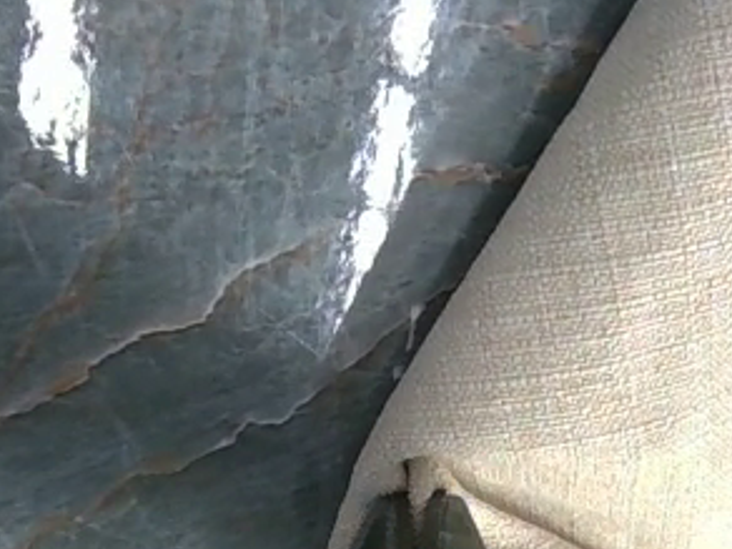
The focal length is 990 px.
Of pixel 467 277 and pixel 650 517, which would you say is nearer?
pixel 467 277

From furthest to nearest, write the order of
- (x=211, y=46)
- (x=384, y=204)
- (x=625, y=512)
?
(x=625, y=512) → (x=384, y=204) → (x=211, y=46)

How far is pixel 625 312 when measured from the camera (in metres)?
0.148

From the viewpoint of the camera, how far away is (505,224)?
0.142 m

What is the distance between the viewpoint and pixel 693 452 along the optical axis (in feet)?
0.553

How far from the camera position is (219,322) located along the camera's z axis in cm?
12.4

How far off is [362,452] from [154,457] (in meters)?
0.034

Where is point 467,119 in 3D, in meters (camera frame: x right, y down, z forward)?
(0.014, -0.020, 0.133)

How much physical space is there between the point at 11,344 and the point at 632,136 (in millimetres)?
86

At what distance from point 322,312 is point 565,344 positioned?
0.038m

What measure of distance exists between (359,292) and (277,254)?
0.015m

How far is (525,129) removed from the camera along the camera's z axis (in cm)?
14.0

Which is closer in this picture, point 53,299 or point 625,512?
point 53,299

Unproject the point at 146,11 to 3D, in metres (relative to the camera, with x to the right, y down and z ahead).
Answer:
(-0.022, -0.026, 0.105)

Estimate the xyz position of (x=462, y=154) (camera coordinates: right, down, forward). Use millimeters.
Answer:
(13, -16, 135)

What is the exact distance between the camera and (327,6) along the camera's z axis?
0.378 ft

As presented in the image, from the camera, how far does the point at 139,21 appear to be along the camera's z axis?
0.104m

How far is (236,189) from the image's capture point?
11.8 cm

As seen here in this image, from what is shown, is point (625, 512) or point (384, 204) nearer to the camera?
point (384, 204)

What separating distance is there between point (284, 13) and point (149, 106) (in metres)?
0.018

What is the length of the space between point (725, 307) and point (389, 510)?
0.225 feet

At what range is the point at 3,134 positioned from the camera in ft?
0.333

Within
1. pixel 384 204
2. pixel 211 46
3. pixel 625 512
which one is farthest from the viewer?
pixel 625 512
